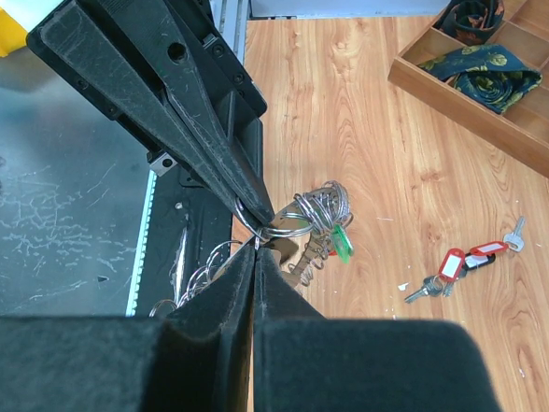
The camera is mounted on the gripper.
(1) What's the z-distance of point x=238, y=134 from the camera? Reply in plain English.
Solution: The depth is 19.9 cm.
(2) Can you see whether point x=363, y=228 or point x=18, y=118 is farther from the camera? Reply in plain English.
Solution: The farther one is point x=18, y=118.
(3) What's the depth to point x=104, y=92? Reply in plain English.
Solution: Approximately 15.6 cm.
